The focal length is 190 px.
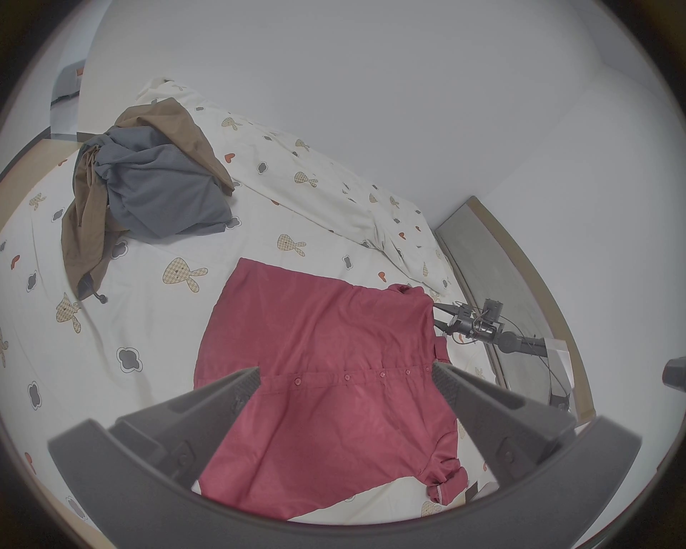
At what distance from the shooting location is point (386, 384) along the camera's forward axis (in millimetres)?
378

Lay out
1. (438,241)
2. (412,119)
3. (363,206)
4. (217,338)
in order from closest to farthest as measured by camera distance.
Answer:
(217,338), (363,206), (412,119), (438,241)

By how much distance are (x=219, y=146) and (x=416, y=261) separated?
87.0 cm

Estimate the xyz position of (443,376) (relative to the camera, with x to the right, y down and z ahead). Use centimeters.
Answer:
(5.0, 5.0, 7.8)

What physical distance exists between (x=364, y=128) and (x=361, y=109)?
0.099m

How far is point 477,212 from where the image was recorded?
1072 millimetres

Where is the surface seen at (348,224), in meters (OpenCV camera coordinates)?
(0.019, -0.178, 0.635)

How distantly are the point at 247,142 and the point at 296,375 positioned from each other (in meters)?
0.778

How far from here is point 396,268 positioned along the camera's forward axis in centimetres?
70.6

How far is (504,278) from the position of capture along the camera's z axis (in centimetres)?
80.9

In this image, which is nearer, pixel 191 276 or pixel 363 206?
pixel 191 276

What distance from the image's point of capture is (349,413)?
30.1cm

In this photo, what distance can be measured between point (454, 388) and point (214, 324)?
32.5 cm

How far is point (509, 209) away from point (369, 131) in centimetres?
110.3

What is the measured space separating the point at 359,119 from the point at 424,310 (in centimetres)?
92.7

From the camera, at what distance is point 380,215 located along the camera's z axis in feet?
2.609

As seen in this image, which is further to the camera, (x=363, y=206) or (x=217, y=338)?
(x=363, y=206)

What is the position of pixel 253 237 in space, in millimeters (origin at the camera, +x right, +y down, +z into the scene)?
(-221, -96, 429)

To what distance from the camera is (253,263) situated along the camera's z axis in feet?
1.232

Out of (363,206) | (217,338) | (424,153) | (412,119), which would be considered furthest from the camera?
(424,153)

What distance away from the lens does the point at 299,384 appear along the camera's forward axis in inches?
11.26

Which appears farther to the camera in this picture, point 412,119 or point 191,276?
point 412,119

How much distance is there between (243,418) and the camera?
20.8 cm
